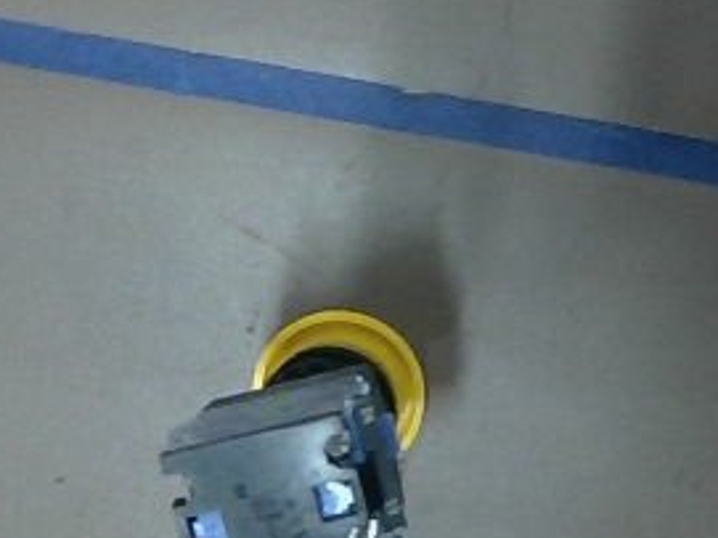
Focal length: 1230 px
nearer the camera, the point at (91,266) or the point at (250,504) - the point at (250,504)
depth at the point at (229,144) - 286 mm
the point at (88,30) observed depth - 285 mm
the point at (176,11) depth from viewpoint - 282 mm
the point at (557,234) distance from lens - 279 mm
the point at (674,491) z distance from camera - 286 mm
